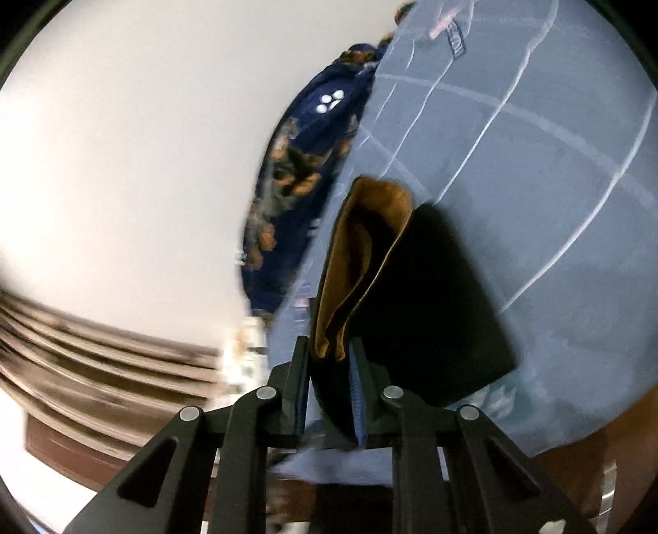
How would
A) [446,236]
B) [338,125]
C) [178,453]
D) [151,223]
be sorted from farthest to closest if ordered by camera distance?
[151,223] → [338,125] → [446,236] → [178,453]

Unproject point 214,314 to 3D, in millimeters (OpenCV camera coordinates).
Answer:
(-520, 164, 1092)

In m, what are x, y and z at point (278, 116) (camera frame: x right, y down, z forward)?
(-0.126, -0.421, 0.553)

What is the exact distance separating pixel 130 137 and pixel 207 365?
117.7 cm

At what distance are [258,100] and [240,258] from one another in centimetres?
54.7

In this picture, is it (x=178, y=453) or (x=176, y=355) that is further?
(x=176, y=355)

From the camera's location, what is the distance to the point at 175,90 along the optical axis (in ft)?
1.43

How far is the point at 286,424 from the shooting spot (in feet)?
0.23

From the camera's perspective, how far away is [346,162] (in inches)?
19.17

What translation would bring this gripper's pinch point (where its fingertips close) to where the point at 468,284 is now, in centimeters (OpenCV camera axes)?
(11.0, -3.2, 4.7)

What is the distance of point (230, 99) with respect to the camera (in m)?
0.50

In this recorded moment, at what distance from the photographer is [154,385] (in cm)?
101.9

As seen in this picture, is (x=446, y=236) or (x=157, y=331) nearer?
(x=446, y=236)

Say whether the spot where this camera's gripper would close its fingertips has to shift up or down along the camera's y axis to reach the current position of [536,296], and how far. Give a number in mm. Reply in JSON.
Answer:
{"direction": "up", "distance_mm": 25}

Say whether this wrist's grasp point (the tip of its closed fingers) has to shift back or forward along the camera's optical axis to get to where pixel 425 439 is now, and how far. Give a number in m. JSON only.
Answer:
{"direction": "back", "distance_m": 0.073}

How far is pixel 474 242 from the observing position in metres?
0.18

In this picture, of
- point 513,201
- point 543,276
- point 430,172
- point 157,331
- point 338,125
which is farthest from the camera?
point 157,331

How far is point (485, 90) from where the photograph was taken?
15.6 centimetres

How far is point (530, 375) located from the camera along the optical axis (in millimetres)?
109

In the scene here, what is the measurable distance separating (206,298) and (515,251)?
1.09 m

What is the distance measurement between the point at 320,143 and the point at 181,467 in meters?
0.54

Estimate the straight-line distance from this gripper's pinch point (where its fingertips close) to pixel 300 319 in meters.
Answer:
0.47

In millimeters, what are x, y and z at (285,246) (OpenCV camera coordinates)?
(-102, -79, 613)

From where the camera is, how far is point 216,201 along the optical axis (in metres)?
0.71

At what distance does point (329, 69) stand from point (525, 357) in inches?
25.80

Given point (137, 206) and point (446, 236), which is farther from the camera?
point (137, 206)

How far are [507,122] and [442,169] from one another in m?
0.09
